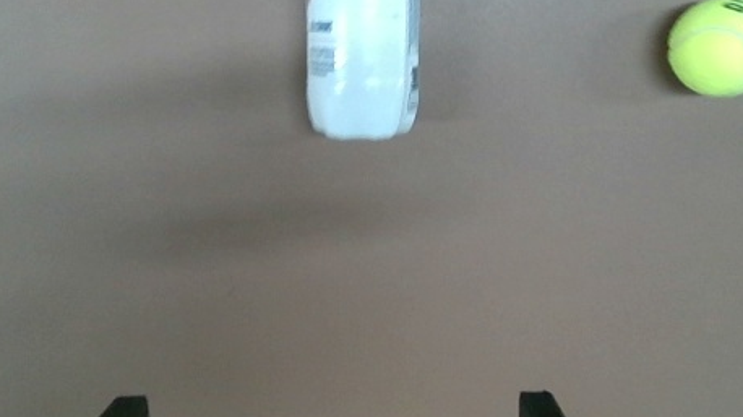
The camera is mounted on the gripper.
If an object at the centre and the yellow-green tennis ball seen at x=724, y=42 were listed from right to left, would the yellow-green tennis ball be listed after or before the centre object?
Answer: before
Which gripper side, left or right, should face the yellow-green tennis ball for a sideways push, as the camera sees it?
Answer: right
